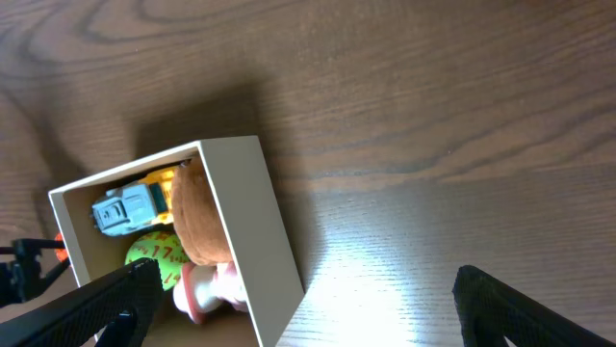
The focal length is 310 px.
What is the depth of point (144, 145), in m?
0.384
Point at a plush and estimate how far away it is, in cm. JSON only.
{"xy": [197, 225], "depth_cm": 27.5}
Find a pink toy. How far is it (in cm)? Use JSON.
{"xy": [210, 284], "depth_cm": 32.9}
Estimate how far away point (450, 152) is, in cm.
28.3
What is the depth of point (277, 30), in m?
0.316
